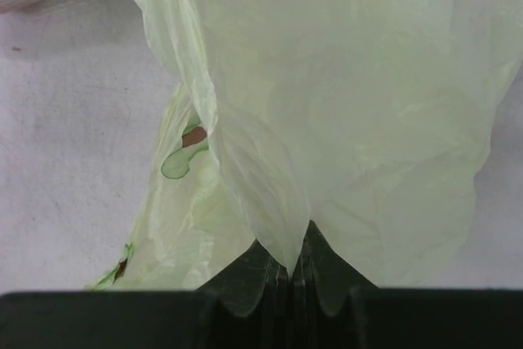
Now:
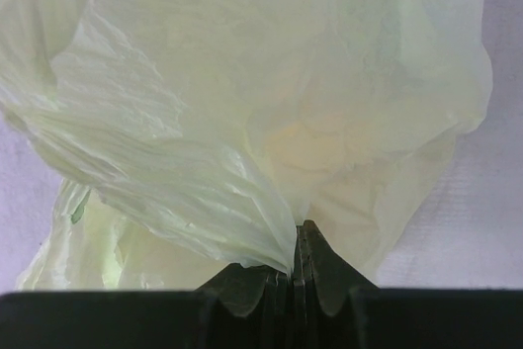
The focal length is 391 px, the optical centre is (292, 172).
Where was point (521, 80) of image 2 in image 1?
[518, 154]
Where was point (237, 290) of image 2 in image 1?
on the gripper
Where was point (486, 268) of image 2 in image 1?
hidden
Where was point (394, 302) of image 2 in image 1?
on the gripper
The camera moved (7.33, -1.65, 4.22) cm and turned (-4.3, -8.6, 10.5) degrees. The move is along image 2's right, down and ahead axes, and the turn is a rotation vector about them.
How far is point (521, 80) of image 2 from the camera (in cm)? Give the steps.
In image 1: (518, 154)
Lens distortion: small
Corrected for the turn = (518, 154) rotated by (4.3, 8.6, -10.5) degrees = (596, 69)
Shift in x = 596 - 521 = 75 px
Pixels from centre = 596 - 292 = 304 px
Depth = (focal length * move right - pixels from centre * move ahead) / shift = (391 * 7.33 - 304 * 4.22) / 75 = (2866.03 - 1282.88) / 75 = 1583.15 / 75 = 21.1 cm
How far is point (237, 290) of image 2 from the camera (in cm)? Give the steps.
In image 1: it moves with the camera, so can't triangulate
Depth ≈ 7.9 cm
